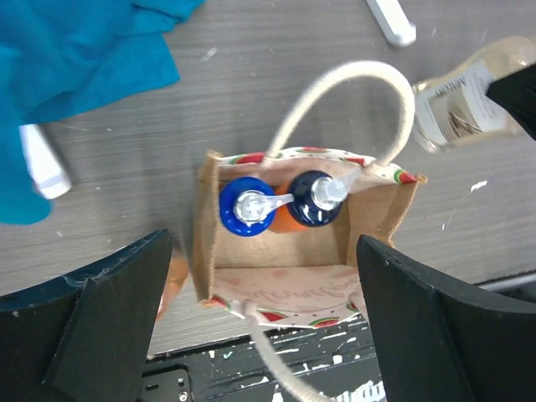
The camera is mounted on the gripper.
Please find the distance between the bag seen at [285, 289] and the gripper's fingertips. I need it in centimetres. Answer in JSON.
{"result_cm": 24.3}
